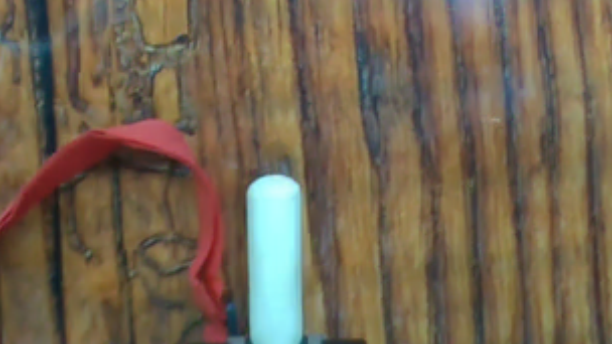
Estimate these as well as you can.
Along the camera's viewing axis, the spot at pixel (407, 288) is 39.7 cm out.
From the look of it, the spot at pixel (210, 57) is 36.2 cm from the camera.
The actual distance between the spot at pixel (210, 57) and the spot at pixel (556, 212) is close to 16.6 cm.
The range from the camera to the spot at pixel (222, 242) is 37.6 cm.
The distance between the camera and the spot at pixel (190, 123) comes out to 36.7 cm.
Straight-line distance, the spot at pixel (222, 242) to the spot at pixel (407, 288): 8.4 cm.
